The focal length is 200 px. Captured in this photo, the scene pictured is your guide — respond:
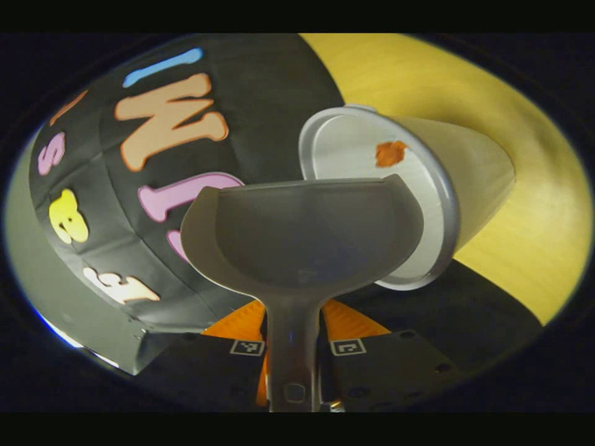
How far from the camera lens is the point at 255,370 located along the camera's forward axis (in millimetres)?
50

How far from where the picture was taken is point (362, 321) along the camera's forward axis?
0.295ft

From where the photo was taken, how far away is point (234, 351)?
0.202ft

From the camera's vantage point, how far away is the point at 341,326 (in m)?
0.087

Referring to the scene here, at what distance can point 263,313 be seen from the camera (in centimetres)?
10.1

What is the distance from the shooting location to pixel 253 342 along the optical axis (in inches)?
2.71

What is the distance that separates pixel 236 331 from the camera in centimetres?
8.3

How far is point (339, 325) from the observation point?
0.088 metres

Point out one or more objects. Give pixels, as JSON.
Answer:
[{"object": "grey dustpan", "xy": [304, 235]}, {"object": "white garbage bin", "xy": [471, 167]}]
